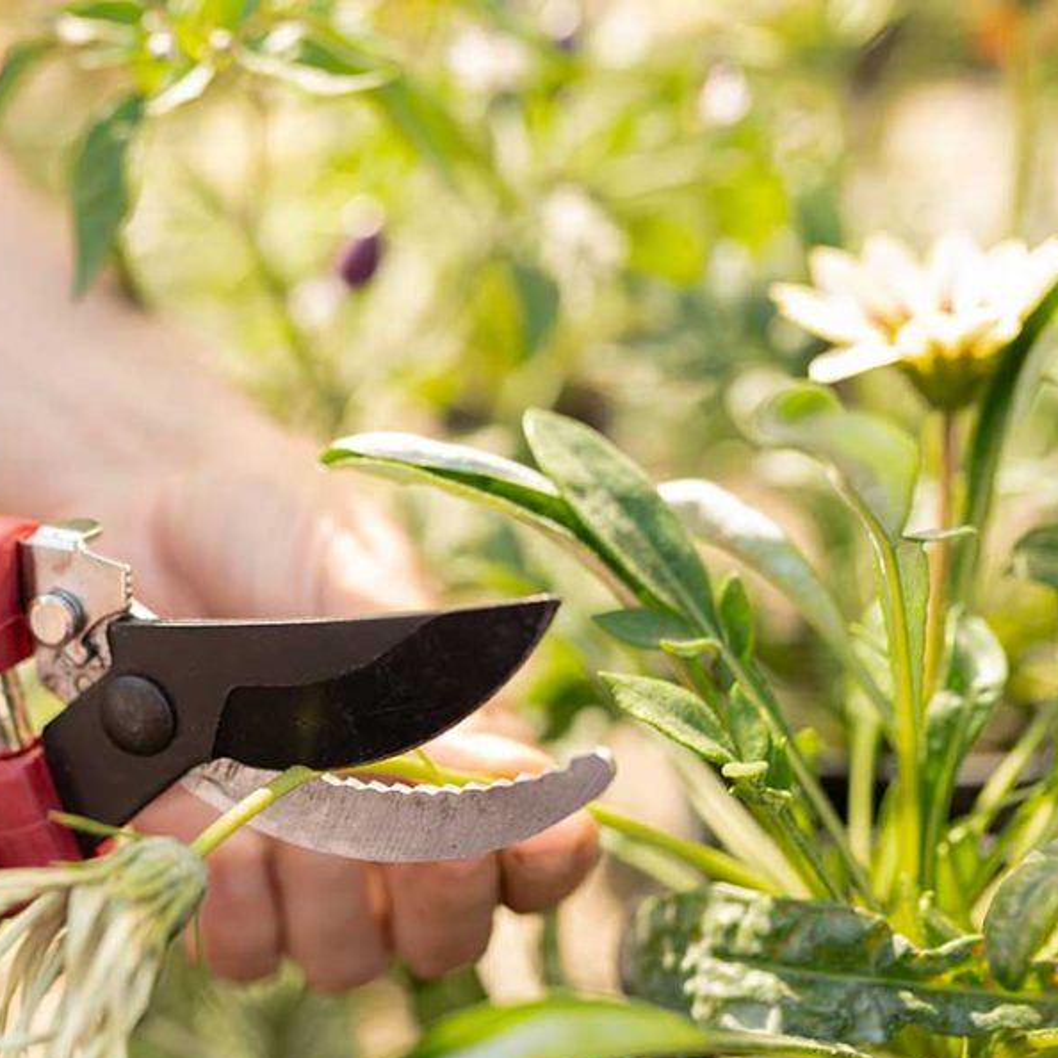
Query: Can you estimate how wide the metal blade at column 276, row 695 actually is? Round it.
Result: 1 inch
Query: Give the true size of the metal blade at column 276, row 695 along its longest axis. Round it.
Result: 3 inches
